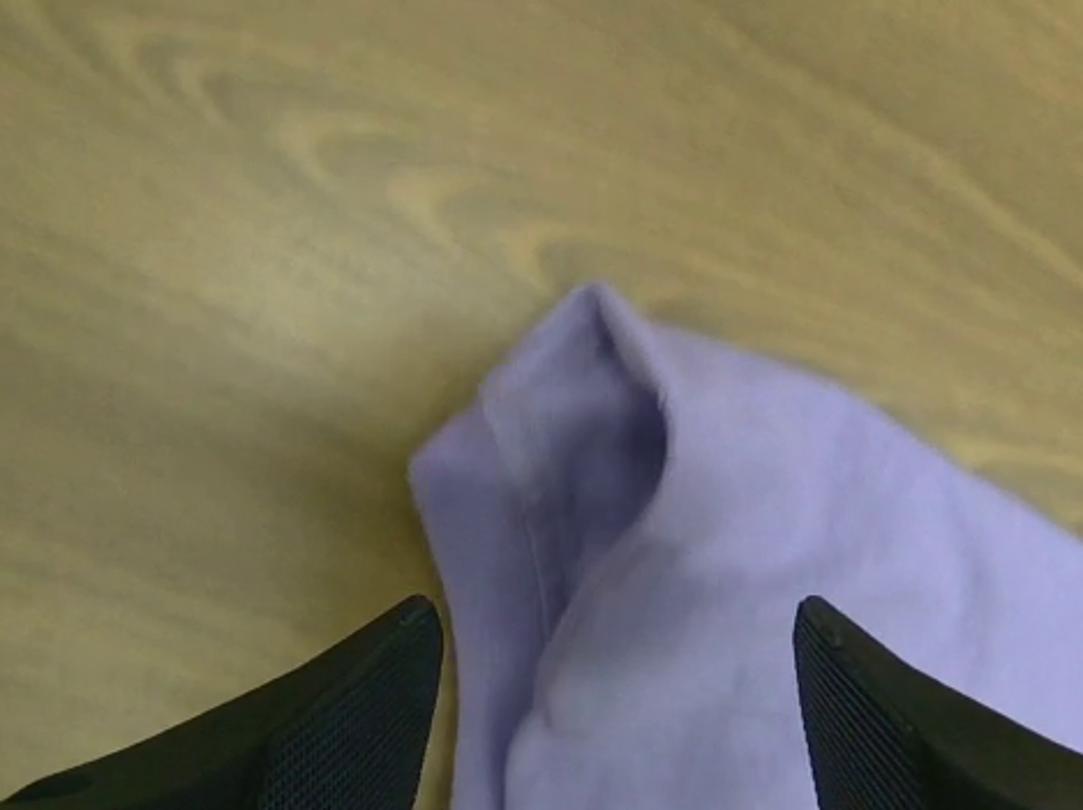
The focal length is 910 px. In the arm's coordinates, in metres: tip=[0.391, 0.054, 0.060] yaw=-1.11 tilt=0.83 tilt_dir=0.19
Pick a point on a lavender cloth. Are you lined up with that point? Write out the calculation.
Lavender cloth: pixel (636, 504)
Where the gripper would land, going straight down: (579, 592)
Gap right in the image ~ 0.012 m
Gap up in the image ~ 0.016 m
Image right, in the arm's axes = (cos(yaw), sin(yaw)) = (cos(-1.11), sin(-1.11)) = (0.445, -0.896)
Image up, in the arm's axes = (-sin(yaw), cos(yaw)) = (0.896, 0.445)
Move = gap right * image right + gap up * image up = 0.012 * (0.445, -0.896) + 0.016 * (0.896, 0.445) = (0.020, -0.004) m
Target = tip + move = (0.391, 0.054) + (0.020, -0.004) = (0.411, 0.050) m
Distance to move = sqrt(0.020**2 + (-0.004)**2) = 0.02040 m
Lined up (within 0.02 m)? 0.02040 >= 0.02, so no
